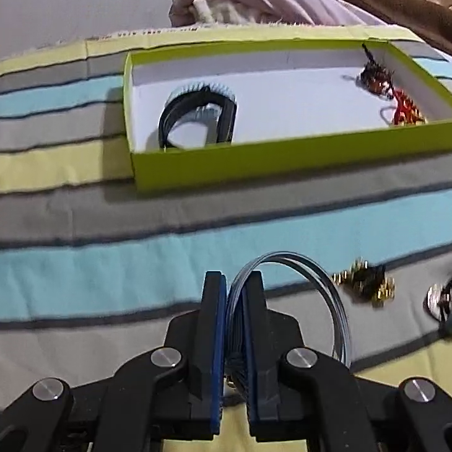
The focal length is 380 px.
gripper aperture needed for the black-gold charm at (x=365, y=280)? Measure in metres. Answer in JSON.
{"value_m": 0.021}
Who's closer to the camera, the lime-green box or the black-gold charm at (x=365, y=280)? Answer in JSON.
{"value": "black-gold charm"}
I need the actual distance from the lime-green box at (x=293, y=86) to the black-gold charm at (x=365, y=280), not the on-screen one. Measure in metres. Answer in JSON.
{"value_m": 0.212}
